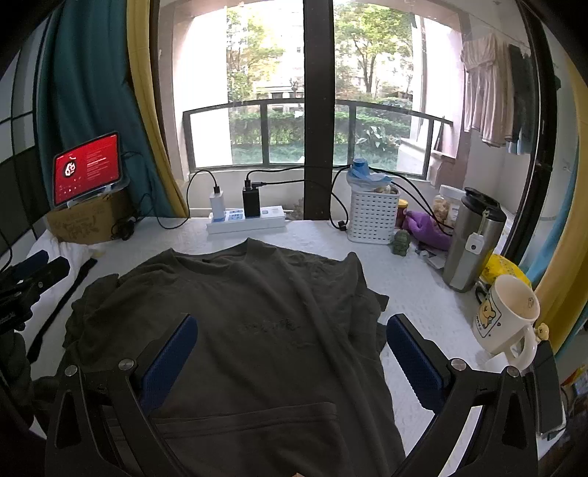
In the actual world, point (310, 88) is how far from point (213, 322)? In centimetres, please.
Around 51 centimetres
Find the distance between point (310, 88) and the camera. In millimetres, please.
Around 417 millimetres
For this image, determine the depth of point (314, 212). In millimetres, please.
Around 597 millimetres
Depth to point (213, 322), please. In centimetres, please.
Around 30 centimetres
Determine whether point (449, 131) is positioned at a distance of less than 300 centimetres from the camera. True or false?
True
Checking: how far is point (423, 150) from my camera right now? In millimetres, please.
Around 1725 millimetres
